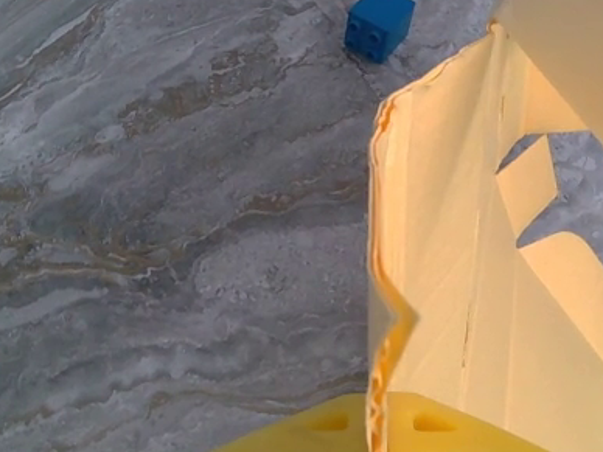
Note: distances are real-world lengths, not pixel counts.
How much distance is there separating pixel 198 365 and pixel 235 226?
0.08 meters

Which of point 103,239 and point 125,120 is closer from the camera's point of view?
point 103,239

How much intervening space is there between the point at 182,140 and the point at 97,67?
0.267ft

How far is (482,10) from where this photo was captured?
0.46m

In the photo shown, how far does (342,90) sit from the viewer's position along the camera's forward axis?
1.339 ft

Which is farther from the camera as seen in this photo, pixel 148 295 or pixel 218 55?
pixel 218 55

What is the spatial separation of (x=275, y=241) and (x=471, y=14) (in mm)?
247

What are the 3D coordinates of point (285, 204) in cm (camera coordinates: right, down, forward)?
(-0.9, -1.3, 36.3)

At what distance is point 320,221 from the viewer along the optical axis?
359mm

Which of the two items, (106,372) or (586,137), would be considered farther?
(586,137)

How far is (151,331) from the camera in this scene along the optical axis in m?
0.32

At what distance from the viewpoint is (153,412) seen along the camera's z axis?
303 millimetres

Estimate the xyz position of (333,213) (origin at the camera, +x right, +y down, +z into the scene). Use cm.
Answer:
(1.9, -0.8, 36.2)

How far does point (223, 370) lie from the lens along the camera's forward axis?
1.032ft

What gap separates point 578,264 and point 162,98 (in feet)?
0.90

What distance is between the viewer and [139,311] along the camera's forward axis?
1.076ft

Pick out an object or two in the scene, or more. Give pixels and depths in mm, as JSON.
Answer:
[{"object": "blue cube", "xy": [378, 22], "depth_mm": 397}]

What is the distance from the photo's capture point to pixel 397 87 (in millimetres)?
412
